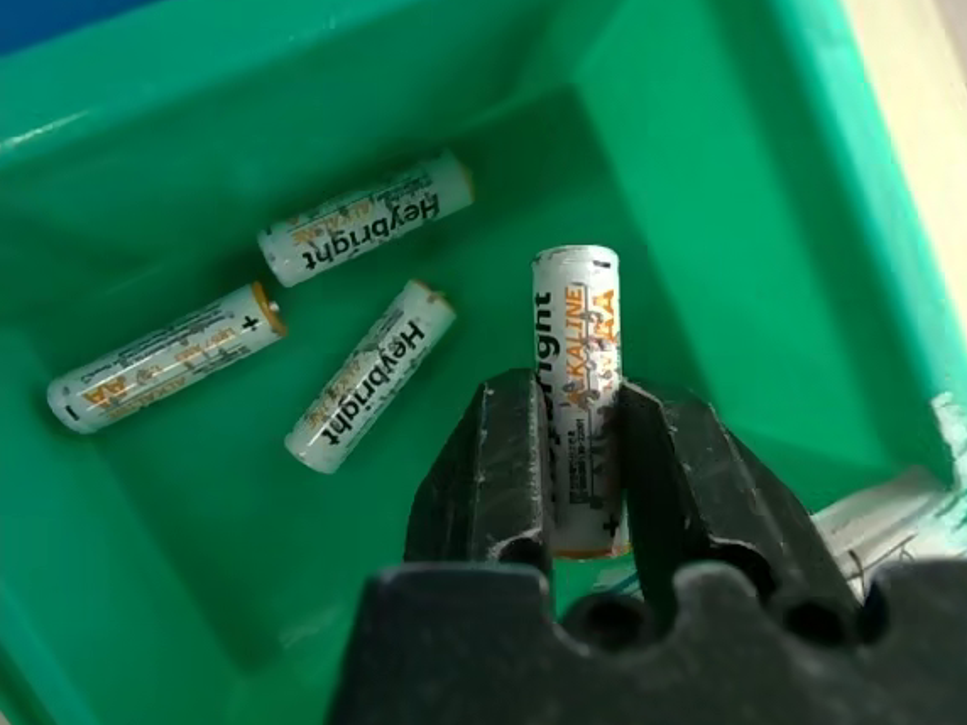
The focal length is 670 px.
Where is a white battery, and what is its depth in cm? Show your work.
Position in the image: (575, 397)
Opposite edges: (574, 245), (587, 556)
Apparent size = √((587 - 574)² + (556 - 245)²) = 311 px
Physical size ≈ 4.8 cm
Distance from the camera = focal length · physical size / apparent size = 670 · 4.8 / 311 = 10.3 cm
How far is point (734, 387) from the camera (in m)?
0.170
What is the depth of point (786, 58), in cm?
10.2
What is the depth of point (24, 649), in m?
0.103
